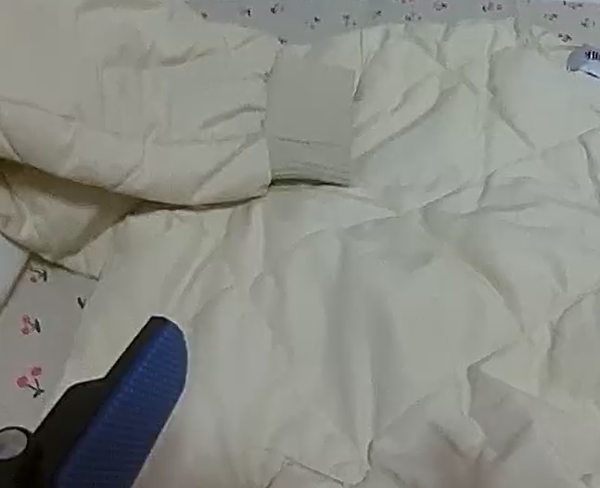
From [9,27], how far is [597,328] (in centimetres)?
31.7

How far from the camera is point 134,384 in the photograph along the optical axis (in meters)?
0.099

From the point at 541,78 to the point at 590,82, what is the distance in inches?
1.63

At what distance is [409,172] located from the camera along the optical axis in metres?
0.307

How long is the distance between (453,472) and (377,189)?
15.6 centimetres

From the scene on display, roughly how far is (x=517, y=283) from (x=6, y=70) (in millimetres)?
260

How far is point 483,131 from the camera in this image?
32.3cm

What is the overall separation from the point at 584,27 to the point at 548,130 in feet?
0.637

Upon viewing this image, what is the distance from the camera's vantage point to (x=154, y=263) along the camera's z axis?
0.276 m

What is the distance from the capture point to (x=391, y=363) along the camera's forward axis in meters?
0.235

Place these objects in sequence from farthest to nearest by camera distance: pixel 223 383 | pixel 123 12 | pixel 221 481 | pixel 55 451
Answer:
pixel 123 12 > pixel 223 383 > pixel 221 481 > pixel 55 451

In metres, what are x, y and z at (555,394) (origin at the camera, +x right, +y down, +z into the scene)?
(0.101, 0.065, 0.212)

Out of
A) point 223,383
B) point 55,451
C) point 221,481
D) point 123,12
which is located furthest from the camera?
point 123,12

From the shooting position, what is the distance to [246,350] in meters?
0.246

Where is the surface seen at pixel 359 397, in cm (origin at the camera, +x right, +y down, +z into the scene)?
(2.2, 6.3, 22.7)

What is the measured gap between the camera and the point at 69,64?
0.857ft

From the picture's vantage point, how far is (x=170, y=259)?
276 mm

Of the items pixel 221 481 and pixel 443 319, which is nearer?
pixel 221 481

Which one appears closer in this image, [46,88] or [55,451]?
[55,451]

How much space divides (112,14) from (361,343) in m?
0.222

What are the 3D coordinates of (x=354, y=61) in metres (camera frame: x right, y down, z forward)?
(0.035, -0.123, 0.372)

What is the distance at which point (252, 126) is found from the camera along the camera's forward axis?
30.0 centimetres

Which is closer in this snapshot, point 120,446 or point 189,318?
point 120,446
